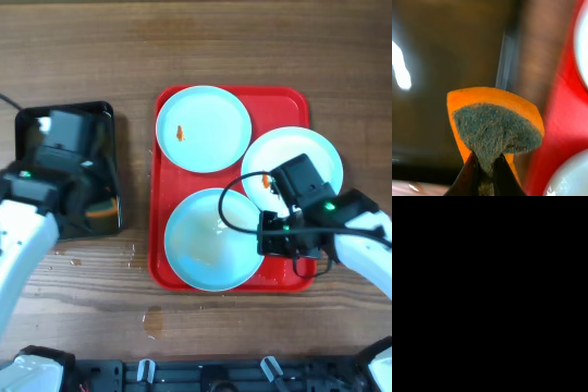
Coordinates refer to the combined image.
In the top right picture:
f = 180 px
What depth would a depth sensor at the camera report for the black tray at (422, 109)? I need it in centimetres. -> The picture puts the black tray at (422, 109) at a depth of 22.0 centimetres.
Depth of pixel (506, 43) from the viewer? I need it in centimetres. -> The distance from the camera to pixel (506, 43) comes out to 23.0 centimetres.
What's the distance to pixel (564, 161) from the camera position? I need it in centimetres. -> In camera coordinates, pixel (564, 161) has a depth of 24.5 centimetres.
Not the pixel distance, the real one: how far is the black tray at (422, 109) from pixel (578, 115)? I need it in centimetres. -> Pixel (578, 115) lies at a distance from the black tray at (422, 109) of about 20.8 centimetres.
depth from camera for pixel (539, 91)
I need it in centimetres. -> Along the camera's viewing axis, pixel (539, 91) is 23.9 centimetres out.
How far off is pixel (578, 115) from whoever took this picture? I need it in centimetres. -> Relative to the camera, pixel (578, 115) sits at a depth of 24.4 centimetres.
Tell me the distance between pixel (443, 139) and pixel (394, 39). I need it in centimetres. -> distance from pixel (443, 139) to pixel (394, 39) is roughly 13.7 centimetres
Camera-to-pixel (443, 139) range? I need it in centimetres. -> Pixel (443, 139) appears at a camera distance of 22.4 centimetres.
